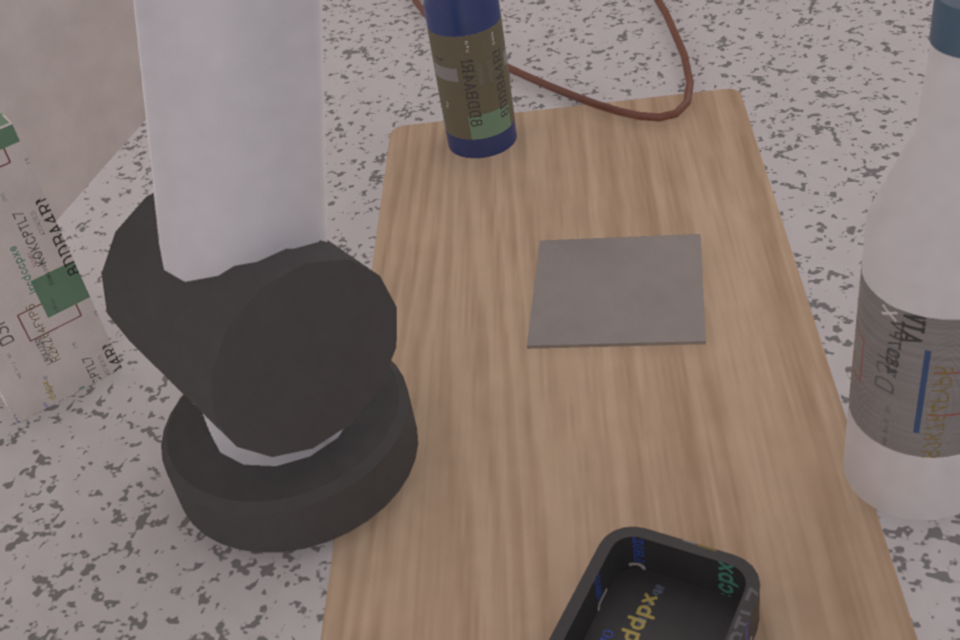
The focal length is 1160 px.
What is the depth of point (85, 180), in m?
1.06
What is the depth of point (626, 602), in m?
0.49
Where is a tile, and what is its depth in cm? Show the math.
Position in the image: (618, 292)
Opposite edges: (533, 293), (702, 289)
Size in the image = √((702 − 533)² + (293 − 289)²) = 169 px
Physical size ≈ 9.4 cm
Depth = focal length × physical size / size in the image = 1160 × 9.4 / 169 = 64.5 cm
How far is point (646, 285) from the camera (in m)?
0.65
